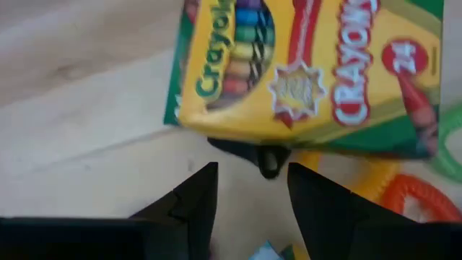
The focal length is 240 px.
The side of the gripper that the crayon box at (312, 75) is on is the right.
